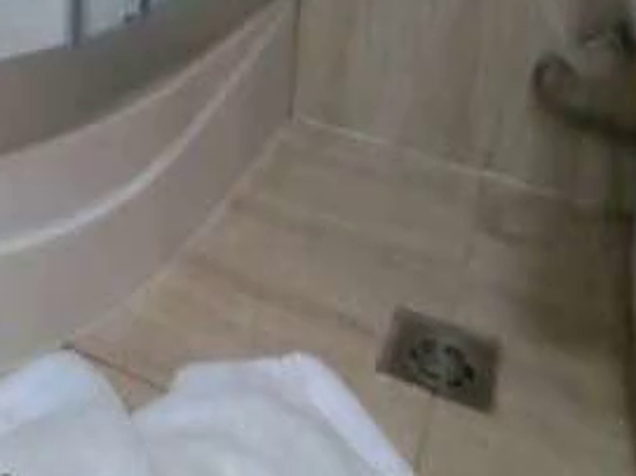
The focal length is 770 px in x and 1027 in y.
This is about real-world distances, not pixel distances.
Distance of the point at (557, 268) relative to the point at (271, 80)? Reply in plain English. Best guess: 34.6cm.
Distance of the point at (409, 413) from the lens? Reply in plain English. About 65.2cm.
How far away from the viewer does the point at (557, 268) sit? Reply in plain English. The point at (557, 268) sits about 86.9cm away.
